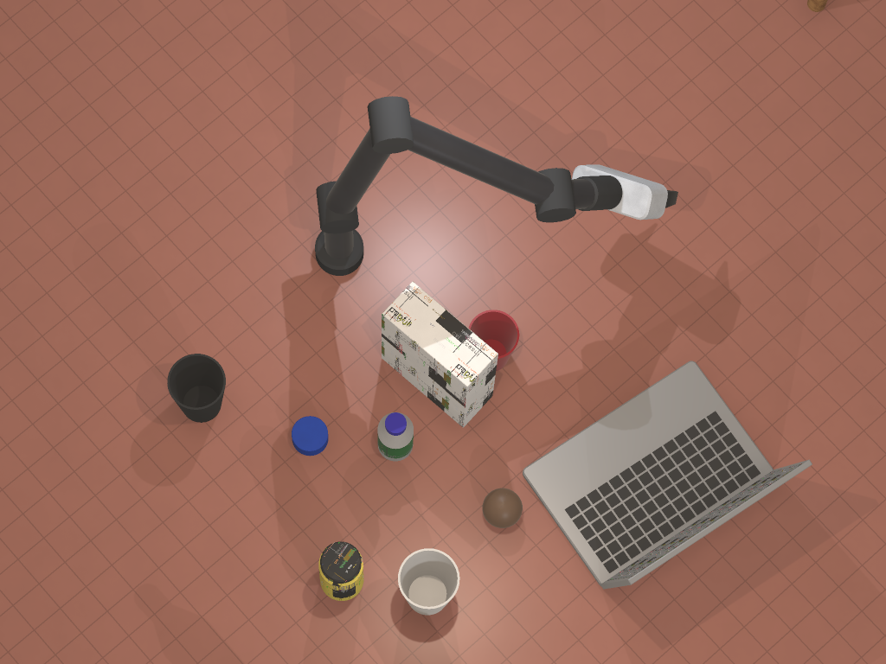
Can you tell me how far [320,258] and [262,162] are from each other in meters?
0.186

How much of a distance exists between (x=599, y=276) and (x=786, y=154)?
34.1 centimetres

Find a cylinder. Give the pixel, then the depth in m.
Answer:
(310, 436), 3.873 m

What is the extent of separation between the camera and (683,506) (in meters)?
3.868

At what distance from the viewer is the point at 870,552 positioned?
152.22 inches

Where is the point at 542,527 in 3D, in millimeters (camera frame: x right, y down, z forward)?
(140, 278, 3867)

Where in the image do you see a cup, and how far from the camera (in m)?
(428, 580), 3.836 m

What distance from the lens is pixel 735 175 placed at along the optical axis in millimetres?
4037

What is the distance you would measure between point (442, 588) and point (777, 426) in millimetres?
538

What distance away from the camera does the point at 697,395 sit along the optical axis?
391.9cm

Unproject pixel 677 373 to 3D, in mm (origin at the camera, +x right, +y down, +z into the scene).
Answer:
(338, 59, 3929)

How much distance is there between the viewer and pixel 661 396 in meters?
3.918

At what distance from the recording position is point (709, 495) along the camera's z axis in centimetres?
387.3

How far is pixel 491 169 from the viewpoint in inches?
141.96

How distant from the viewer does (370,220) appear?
13.135 feet

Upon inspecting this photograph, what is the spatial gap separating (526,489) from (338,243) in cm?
44.1
